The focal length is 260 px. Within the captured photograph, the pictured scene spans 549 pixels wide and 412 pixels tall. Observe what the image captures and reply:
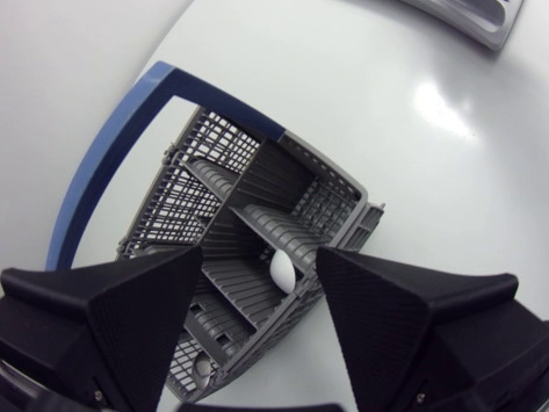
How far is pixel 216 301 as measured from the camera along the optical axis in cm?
22.8

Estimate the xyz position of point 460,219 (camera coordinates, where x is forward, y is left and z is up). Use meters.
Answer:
(0.202, -0.174, -0.017)

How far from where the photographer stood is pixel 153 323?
6.4 cm

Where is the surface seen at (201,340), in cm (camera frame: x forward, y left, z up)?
(18.0, 5.5, -10.6)

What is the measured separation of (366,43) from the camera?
0.852 ft

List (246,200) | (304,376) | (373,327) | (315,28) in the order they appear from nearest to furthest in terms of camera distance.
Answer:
(373,327) < (246,200) < (304,376) < (315,28)

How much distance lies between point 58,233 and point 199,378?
0.497 ft

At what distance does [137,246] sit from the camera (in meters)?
0.235

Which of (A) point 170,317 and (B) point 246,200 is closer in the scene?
(A) point 170,317

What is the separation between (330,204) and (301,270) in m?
0.113

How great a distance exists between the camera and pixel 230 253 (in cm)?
21.6

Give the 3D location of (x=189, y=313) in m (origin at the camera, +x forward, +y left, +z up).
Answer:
(0.199, 0.069, -0.091)

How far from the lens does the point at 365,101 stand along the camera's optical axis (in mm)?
256

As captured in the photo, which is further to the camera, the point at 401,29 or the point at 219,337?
the point at 401,29

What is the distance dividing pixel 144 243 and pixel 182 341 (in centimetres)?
10.9

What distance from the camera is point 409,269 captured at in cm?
6.4

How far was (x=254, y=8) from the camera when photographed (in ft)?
1.136

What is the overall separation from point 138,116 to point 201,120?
123 mm

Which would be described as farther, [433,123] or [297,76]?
[297,76]

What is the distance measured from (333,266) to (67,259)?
114mm

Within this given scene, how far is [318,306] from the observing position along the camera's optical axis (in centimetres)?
25.1

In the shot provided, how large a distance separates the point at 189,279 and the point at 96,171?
55mm

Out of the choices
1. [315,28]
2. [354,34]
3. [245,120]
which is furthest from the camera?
[315,28]
